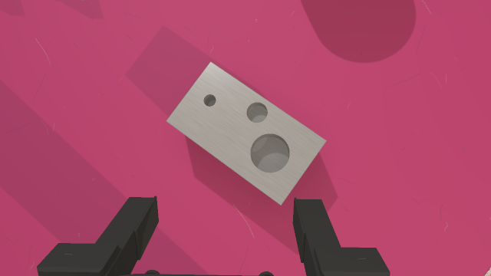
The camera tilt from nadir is 9 deg.
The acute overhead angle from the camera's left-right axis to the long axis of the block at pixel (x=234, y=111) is 36 deg.
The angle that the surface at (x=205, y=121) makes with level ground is 0 deg.
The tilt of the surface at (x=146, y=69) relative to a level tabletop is 0 deg.
